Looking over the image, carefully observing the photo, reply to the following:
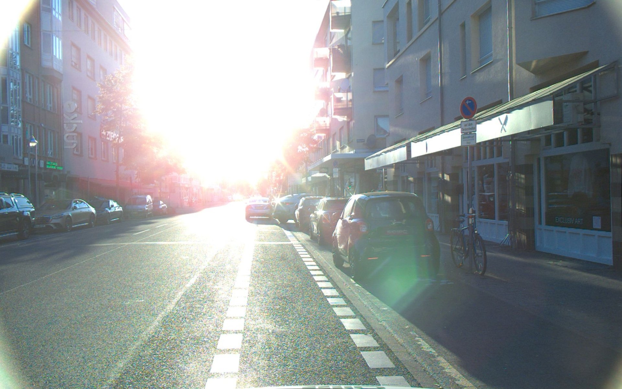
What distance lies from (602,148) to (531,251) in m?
3.28

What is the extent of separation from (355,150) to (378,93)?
3.99m

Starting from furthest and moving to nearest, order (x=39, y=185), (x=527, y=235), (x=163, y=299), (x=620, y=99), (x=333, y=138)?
1. (x=333, y=138)
2. (x=39, y=185)
3. (x=527, y=235)
4. (x=620, y=99)
5. (x=163, y=299)

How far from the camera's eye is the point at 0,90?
27242mm

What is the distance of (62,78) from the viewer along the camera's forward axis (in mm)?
34461

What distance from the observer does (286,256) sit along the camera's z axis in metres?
13.3

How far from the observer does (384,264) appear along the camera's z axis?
30.9 ft

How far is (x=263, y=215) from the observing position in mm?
34325

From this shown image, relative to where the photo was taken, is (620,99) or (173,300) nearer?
(173,300)

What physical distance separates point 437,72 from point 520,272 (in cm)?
1068

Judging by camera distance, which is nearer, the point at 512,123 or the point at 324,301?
the point at 324,301

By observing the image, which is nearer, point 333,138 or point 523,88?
point 523,88

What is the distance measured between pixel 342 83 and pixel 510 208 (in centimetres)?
2446

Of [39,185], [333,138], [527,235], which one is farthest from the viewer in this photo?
[333,138]

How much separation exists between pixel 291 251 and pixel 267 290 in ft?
19.1

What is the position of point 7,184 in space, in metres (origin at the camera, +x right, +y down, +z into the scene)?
(-16.54, -0.33, 28.07)

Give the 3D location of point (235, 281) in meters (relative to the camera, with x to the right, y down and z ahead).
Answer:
(-1.48, 1.57, 9.57)

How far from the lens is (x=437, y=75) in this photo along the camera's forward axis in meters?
19.0

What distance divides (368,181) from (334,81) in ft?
32.6

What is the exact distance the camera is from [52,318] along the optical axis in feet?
21.7

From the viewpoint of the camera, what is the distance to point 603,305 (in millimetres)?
7049

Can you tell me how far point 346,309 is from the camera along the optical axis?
721cm

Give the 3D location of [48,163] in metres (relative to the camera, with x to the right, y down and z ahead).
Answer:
(-16.96, -1.71, 33.17)
